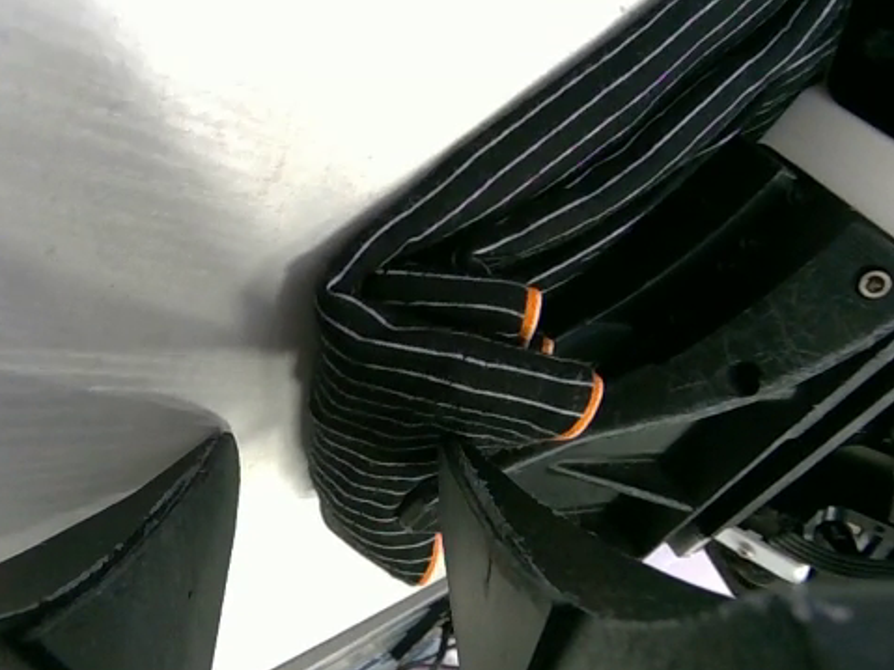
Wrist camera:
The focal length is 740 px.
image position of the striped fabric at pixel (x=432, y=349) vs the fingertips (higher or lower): higher
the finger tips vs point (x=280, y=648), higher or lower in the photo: higher
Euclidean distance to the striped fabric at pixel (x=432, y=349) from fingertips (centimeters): 3.1
